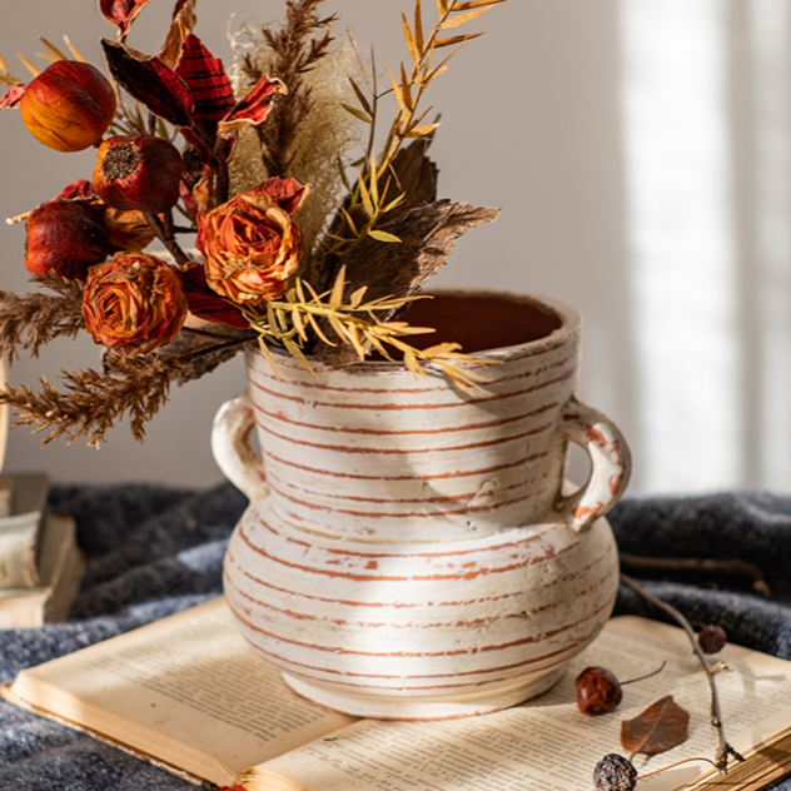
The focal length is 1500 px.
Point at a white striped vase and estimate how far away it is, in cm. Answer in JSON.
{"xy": [423, 521], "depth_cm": 61.1}
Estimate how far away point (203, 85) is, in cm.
57.1
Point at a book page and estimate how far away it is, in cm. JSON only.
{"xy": [182, 695], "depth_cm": 67.4}
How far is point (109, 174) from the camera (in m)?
0.552
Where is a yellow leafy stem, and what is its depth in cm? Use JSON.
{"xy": [356, 329], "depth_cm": 53.8}
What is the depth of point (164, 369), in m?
0.571
